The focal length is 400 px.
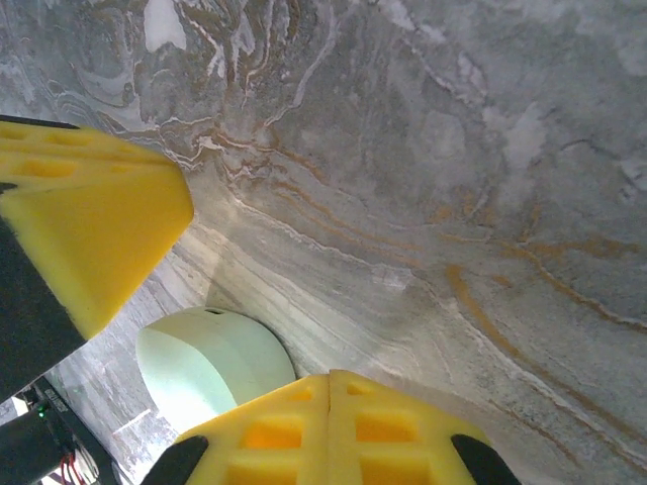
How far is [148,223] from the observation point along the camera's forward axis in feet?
0.303

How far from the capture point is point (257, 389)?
10.7 centimetres

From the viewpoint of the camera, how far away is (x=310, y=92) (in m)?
0.087

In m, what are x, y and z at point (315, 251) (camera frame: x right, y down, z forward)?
(-0.002, 0.002, 0.100)

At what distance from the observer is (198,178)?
0.405 feet

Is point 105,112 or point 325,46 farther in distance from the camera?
point 105,112

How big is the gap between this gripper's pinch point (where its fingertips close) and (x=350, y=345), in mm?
14

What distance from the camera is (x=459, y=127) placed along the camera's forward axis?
0.226 ft

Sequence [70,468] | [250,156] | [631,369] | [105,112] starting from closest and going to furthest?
[631,369]
[250,156]
[105,112]
[70,468]

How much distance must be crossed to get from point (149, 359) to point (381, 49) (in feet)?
0.370

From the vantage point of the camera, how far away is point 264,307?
0.121 m

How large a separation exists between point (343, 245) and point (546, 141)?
1.86 inches

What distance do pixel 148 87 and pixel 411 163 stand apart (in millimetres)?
96

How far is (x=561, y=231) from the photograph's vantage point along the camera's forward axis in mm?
63

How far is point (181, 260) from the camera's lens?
0.146 m

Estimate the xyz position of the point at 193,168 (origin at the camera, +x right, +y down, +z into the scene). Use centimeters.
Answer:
(-4.1, -2.4, 12.4)

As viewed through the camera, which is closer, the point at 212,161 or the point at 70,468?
the point at 212,161

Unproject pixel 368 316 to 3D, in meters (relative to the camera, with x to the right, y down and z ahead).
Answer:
(0.010, 0.018, 0.095)

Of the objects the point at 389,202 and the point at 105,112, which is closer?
the point at 389,202

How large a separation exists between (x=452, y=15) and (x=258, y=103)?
0.165 ft

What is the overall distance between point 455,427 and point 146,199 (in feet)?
0.260

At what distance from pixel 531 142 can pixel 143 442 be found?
0.275 metres

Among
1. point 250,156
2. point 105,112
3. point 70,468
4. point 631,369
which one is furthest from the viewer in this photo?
point 70,468

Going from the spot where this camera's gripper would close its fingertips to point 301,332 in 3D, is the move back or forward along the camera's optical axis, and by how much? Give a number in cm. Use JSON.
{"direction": "forward", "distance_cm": 2.0}

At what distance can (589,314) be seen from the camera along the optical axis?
0.210ft

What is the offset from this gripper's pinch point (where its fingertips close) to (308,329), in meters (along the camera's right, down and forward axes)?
(-0.006, -0.011, 0.018)

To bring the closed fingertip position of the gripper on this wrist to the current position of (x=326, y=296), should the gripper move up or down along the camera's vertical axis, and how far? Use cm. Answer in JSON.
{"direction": "up", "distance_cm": 2.2}
